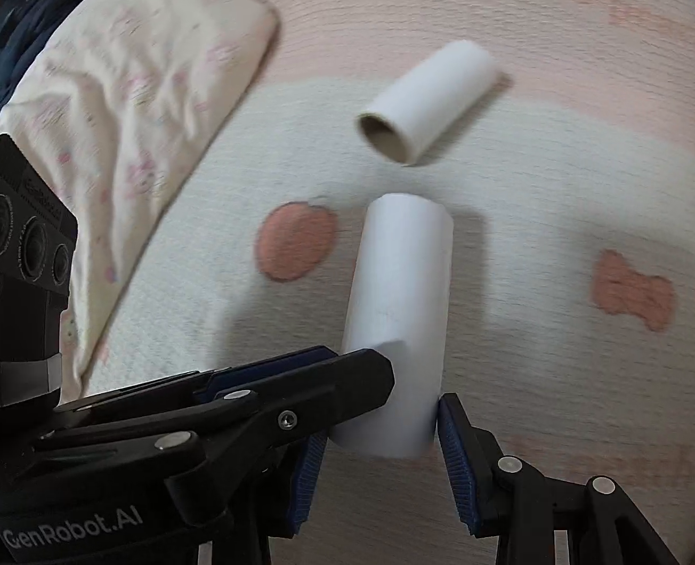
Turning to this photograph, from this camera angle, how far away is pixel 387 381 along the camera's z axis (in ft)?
0.311

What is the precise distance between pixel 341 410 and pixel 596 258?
0.143 meters

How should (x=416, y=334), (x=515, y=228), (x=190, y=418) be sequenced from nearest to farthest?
1. (x=190, y=418)
2. (x=416, y=334)
3. (x=515, y=228)

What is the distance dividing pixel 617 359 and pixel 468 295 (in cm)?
8.1

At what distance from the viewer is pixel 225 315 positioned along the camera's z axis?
0.191 metres

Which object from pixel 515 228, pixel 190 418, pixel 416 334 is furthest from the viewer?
pixel 515 228

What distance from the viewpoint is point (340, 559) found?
0.388 feet

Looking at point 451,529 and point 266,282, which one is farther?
point 266,282

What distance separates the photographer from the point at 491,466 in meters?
0.070

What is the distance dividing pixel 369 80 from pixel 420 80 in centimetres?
7.9

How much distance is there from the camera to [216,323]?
0.191 m

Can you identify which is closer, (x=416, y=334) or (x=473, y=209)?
(x=416, y=334)

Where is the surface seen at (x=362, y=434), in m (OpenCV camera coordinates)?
(0.004, 0.049, 0.099)

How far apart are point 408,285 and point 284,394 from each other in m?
0.058

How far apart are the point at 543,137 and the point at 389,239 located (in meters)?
0.138

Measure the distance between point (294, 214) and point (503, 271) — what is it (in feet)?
0.421

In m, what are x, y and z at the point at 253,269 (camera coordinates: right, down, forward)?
(-0.057, -0.008, 0.196)

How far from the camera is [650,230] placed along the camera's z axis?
12.2 cm

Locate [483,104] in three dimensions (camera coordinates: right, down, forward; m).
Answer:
(0.089, -0.125, 0.188)

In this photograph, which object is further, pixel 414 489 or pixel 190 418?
pixel 414 489

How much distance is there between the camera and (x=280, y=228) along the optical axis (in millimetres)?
202

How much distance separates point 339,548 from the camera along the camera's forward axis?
0.121m

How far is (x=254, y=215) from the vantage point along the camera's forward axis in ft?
0.685
